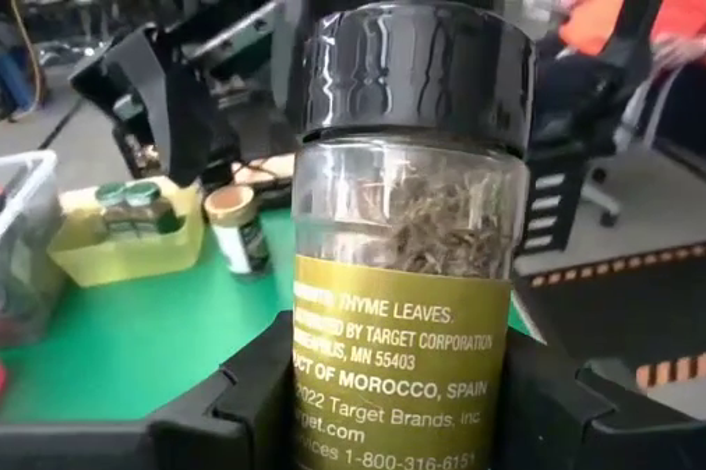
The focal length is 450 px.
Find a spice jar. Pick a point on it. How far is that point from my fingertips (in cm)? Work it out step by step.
Where the fingertips would meet: at (381, 334), depth: about 11.0 cm
Spice jar: at (410, 195), depth: about 7.2 cm
Ahead = object depth - fingertip depth = 7.2 - 11.0 = -3.8 cm
Right of the fingertips: about 0.1 cm
Down from the fingertips: about -2.9 cm
Total distance = sqrt(ahead^2 + right^2 + down^2) = sqrt((-3.8)^2 + 0.1^2 + (-2.9)^2) = 4.8 cm
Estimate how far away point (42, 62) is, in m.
4.210
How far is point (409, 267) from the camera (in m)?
0.072
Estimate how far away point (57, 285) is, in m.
0.617
